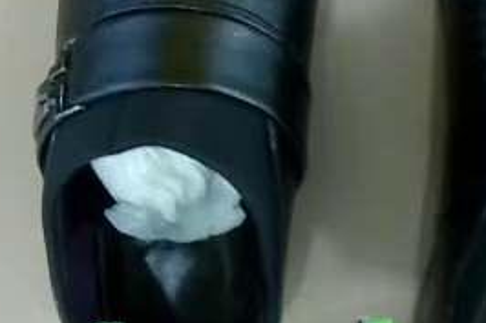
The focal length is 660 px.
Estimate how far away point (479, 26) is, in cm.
18.0
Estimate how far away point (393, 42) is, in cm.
23.4
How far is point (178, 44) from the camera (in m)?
0.161
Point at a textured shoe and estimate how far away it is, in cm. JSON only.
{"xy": [174, 95], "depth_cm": 15.8}
